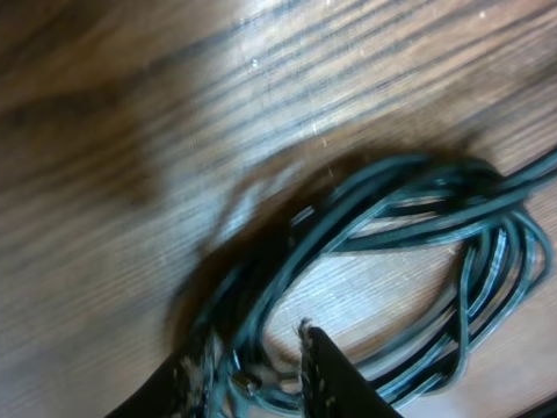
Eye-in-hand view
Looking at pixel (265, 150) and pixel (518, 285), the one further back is pixel (518, 285).
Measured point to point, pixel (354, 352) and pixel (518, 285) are 79 mm apart.
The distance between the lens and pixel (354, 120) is 114 mm.
